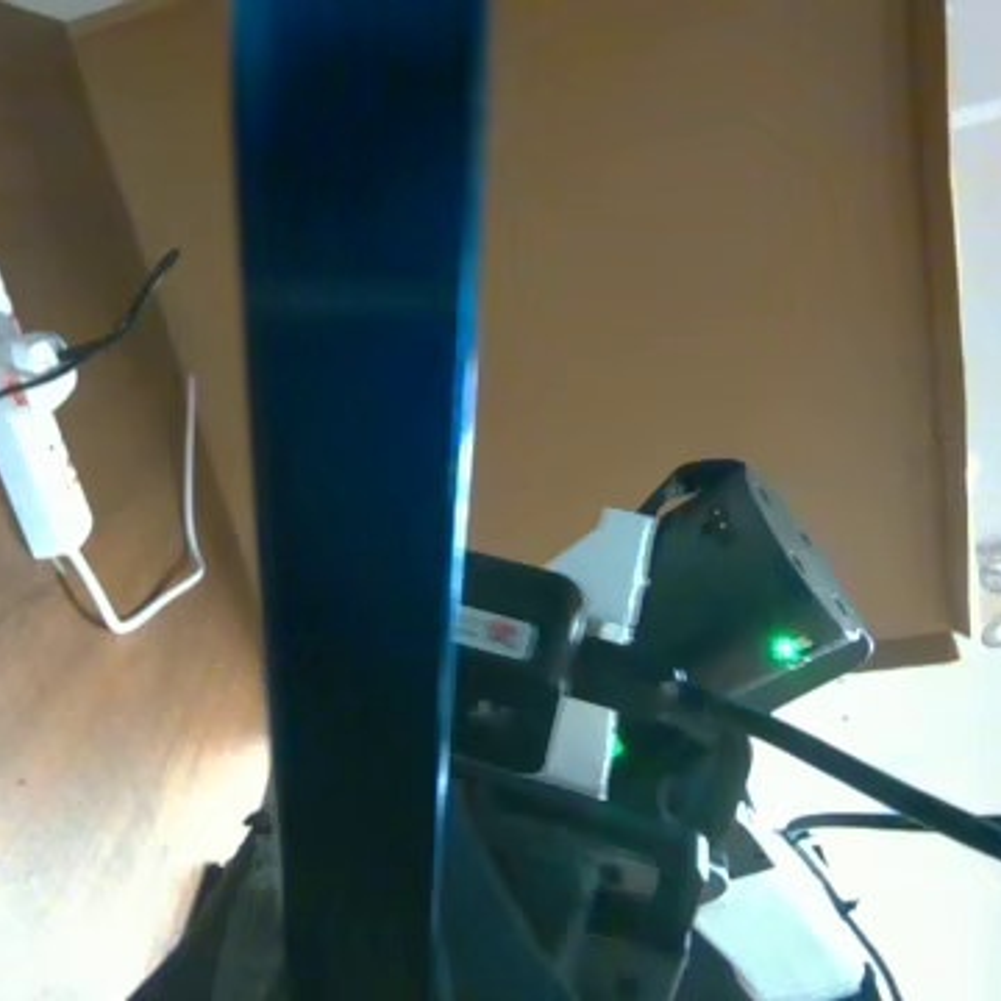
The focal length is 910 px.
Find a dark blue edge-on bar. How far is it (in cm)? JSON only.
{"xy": [354, 70], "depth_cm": 4.3}
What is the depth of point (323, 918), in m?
0.060
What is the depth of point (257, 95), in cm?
4.3
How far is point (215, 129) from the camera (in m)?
0.910
